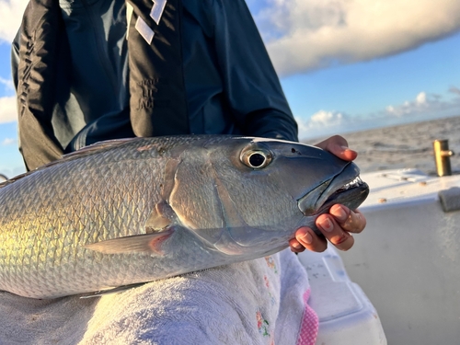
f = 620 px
**How much length does the brass rod holder have?
A) 0.3 m
B) 0.1 m
C) 0.2 m**
B

**How far away does the brass rod holder sit from the point where this was shot?
A) 6.1 m
B) 3.9 m
C) 1.6 m
D) 2.5 m**
C

